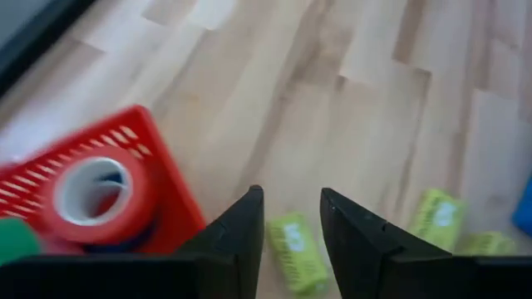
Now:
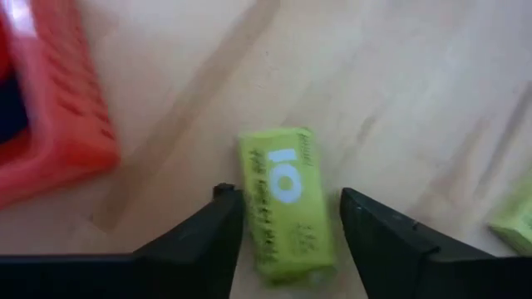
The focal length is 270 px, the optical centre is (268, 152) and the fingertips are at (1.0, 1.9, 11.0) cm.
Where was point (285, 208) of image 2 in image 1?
[297, 254]
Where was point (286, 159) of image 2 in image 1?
[293, 228]
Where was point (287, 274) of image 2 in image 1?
[305, 288]
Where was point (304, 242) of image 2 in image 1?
[310, 268]
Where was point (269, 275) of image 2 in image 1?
[296, 290]
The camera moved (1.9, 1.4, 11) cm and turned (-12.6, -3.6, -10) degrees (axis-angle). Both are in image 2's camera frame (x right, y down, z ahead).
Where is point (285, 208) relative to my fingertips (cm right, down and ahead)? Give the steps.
Same point in image 1: (297, 254)
Lens distortion: small, but the point shifts too little to triangulate reliably
Depth by eye: about 9.9 cm
Right of the camera = (x - centre x) * depth / focal length = (285 - 268) * 9.9 / 270 = 0.6 cm
Down from the camera = (y - centre y) * depth / focal length = (208 - 152) * 9.9 / 270 = 2.1 cm
Offset = (right, down, depth) - fingertips = (0.6, 2.1, 9.9) - (1.0, 1.9, 11.0) = (-0.4, 0.2, -1.1) cm
Between the fingers? yes
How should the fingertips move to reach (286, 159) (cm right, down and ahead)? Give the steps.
Same point in image 1: (293, 228)
Lens distortion: small
Without the rotation = (293, 228) rotated by (12.6, 3.6, 10) degrees = (301, 172)
Parallax in x = 301 - 286 = 15 px
Pixels from centre = 301 - 268 = 33 px
Depth = (focal length * move right - pixels from centre * move ahead) / parallax = (270 * 1.9 - 33 * 11) / 15 = (513 - 363) / 15 = 150 / 15 = 10.0 cm
Right of the camera = (x - centre x) * depth / focal length = (286 - 268) * 10.0 / 270 = 0.7 cm
Down from the camera = (y - centre y) * depth / focal length = (159 - 152) * 10.0 / 270 = 0.3 cm
Offset = (right, down, depth) - fingertips = (0.7, 0.3, 10.0) - (1.0, 1.9, 11.0) = (-0.3, -1.6, -1.0) cm
Between the fingers? no
